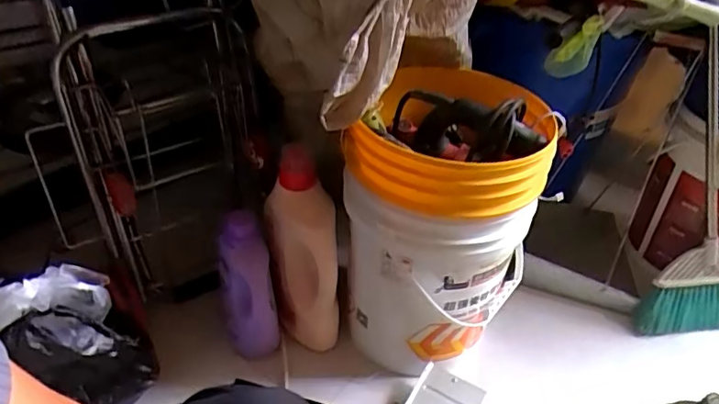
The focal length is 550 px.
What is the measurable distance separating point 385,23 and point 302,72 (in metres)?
0.15

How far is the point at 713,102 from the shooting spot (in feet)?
3.23

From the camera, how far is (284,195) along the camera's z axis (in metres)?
0.91

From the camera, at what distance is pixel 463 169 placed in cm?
68.7

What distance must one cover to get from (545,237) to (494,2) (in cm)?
69.4

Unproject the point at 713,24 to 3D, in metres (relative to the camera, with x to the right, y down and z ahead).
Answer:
(0.551, -0.277, 0.863)

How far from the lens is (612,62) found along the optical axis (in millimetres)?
970

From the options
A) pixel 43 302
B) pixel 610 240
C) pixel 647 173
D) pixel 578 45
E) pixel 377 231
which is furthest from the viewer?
pixel 610 240

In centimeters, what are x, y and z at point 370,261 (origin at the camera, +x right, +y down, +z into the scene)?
(1.7, 9.3, 87.3)

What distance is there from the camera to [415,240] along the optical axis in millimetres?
787

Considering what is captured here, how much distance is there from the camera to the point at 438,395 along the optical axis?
926 millimetres

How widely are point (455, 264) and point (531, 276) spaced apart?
0.39m

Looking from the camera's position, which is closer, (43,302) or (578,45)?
(43,302)

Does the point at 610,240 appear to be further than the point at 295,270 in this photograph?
Yes

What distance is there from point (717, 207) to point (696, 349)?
0.908 ft

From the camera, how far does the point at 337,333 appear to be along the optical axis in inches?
39.63

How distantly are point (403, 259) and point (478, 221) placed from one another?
136 millimetres

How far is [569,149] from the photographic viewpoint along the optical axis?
103.6 centimetres

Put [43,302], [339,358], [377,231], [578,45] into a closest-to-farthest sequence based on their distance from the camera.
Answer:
[43,302] → [377,231] → [578,45] → [339,358]

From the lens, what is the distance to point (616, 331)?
108.7 cm

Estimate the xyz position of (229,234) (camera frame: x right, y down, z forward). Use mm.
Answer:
(-207, 52, 883)

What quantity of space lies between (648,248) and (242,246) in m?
0.88

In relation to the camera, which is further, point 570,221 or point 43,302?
point 570,221
